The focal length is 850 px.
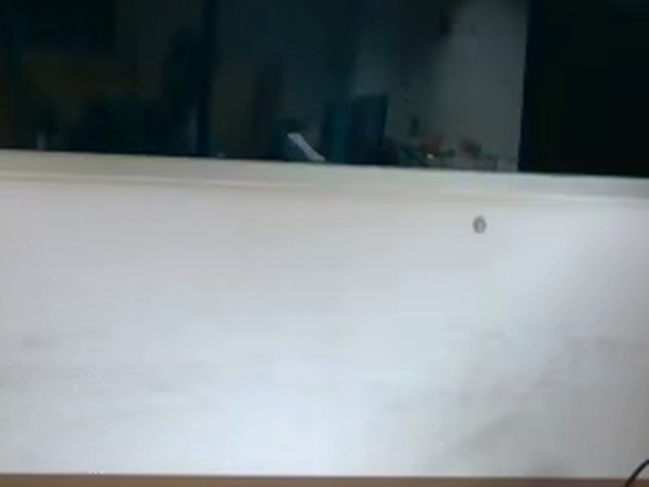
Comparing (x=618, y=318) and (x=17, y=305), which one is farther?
(x=618, y=318)

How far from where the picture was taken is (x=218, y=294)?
1.004 meters

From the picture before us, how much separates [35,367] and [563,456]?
69.8 centimetres

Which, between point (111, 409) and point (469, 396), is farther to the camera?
point (469, 396)

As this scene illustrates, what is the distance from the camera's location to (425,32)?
106.8 centimetres

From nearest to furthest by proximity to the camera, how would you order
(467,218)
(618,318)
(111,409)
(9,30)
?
(9,30), (111,409), (467,218), (618,318)

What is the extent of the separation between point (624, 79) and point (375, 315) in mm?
430

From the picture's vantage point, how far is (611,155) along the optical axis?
1.162 m

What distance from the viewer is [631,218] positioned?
1128 mm

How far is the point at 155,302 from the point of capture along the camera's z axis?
0.984 meters

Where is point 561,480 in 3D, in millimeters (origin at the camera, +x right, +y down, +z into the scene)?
(308, 315, 1156)

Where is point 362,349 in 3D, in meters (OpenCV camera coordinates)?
(0.043, 0.132, 1.064)

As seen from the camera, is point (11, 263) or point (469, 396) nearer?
point (11, 263)

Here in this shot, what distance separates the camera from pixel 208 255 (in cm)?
99.2

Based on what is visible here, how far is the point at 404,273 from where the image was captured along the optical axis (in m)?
1.061

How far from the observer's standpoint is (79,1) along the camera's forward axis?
94.6 cm

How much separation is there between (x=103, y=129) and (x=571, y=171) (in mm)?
591

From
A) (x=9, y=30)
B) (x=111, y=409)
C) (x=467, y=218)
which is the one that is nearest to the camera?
(x=9, y=30)

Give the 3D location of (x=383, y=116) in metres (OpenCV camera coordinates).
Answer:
(0.065, -0.150, 1.067)

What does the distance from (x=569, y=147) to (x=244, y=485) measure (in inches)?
23.08

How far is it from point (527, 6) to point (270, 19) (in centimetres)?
31.6

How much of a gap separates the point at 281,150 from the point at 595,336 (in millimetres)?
470

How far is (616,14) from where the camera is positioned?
113.6 cm
